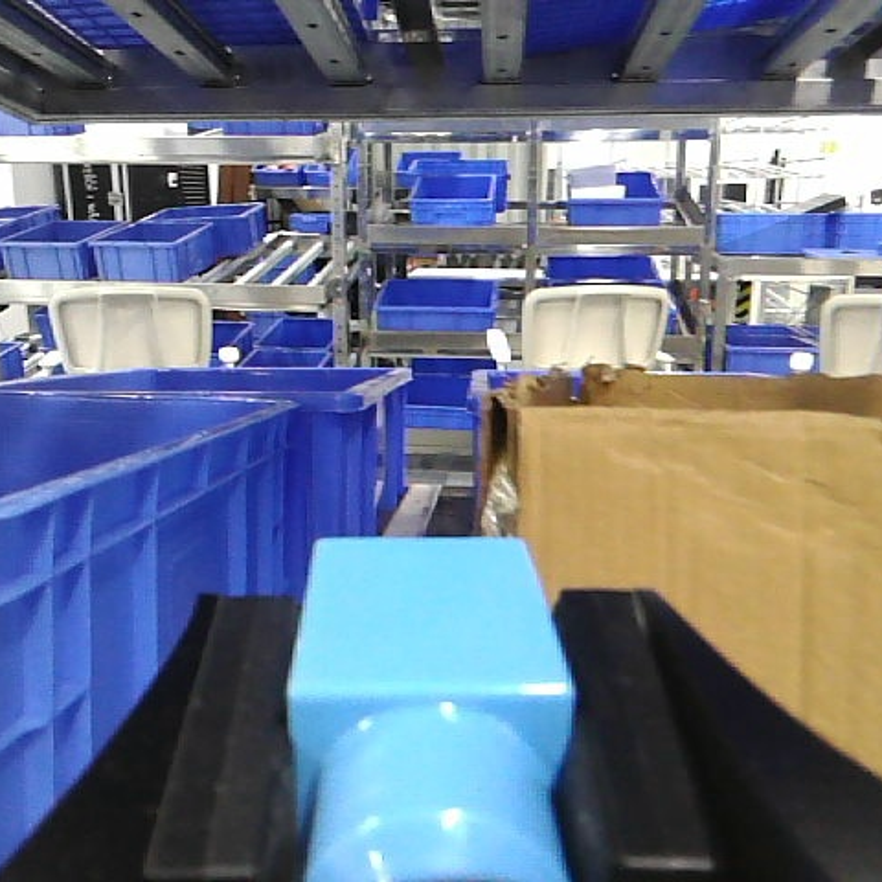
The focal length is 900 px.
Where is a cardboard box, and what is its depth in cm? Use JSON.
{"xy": [820, 519], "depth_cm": 33.8}
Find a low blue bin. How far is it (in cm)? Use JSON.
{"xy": [24, 570], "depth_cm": 29.5}
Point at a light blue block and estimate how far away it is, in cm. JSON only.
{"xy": [432, 689], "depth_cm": 8.8}
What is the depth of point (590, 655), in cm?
9.8
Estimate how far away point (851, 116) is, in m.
0.890
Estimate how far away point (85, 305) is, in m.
2.242
